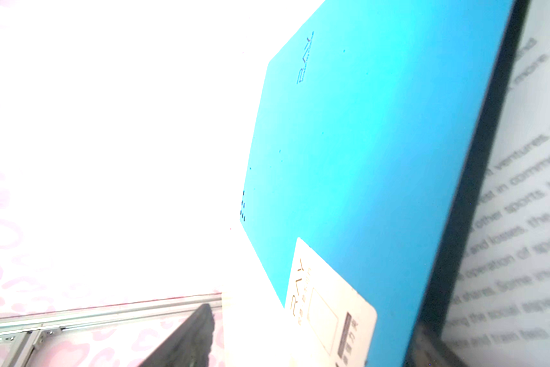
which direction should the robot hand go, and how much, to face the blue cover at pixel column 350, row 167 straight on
1.1 inches to the right, 1.8 inches up
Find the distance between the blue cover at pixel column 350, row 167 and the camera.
4.6 inches
